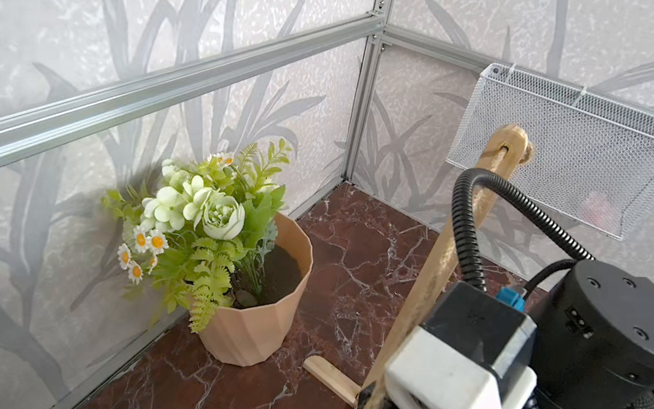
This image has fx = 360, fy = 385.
How far from the camera would you say point (216, 143) is?
Approx. 0.59 metres.
How far from the camera would you say point (109, 6) is?
Approx. 0.37 metres.
How far from the camera would you say point (418, 339) is?
Approx. 0.13 metres.
How far from the camera would you say point (32, 317) is?
Approx. 0.42 metres.
How far from the camera would you say point (180, 236) is?
Approx. 0.39 metres.
How far from the camera would you say point (411, 117) is?
Approx. 0.92 metres.
